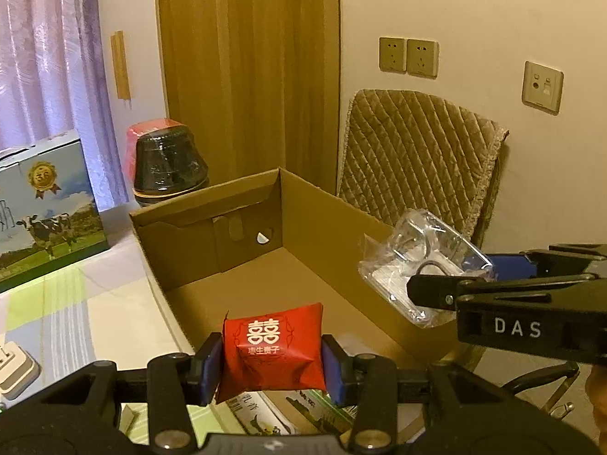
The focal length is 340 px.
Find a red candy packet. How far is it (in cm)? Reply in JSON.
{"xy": [270, 352], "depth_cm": 13.3}
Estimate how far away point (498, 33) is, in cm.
45.4
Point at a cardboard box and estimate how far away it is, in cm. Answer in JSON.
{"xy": [18, 218], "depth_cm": 41.5}
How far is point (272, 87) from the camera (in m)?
0.76
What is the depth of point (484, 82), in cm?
53.6
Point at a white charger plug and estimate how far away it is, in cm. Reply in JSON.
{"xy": [13, 369], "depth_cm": 29.7}
